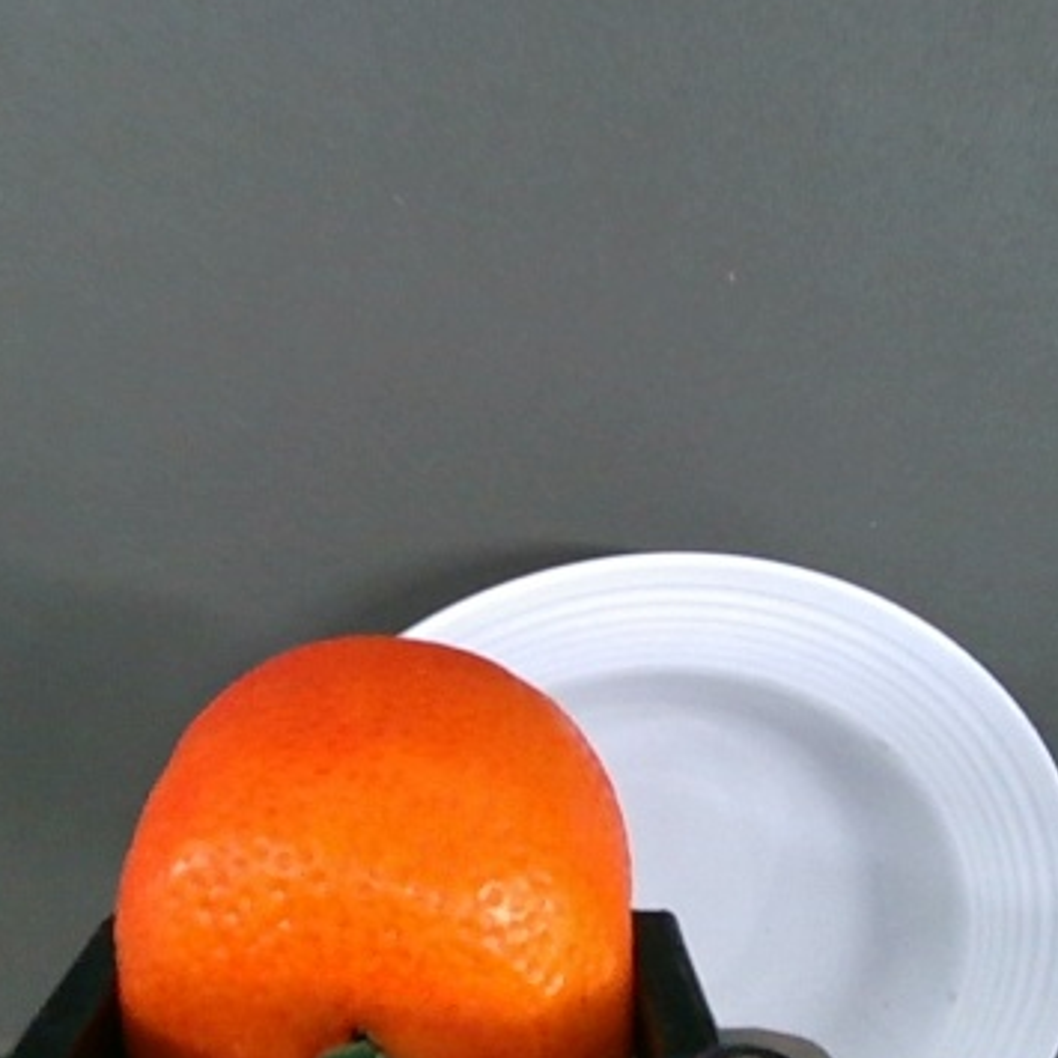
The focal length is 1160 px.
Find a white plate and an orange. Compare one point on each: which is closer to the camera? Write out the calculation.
White plate: at (850, 812), depth ≈ 29.9 cm
Orange: at (374, 925), depth ≈ 12.1 cm
Compare the depths: 12.1 < 29.9
Answer: orange
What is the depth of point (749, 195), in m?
0.271
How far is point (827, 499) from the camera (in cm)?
29.1
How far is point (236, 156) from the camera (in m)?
0.266
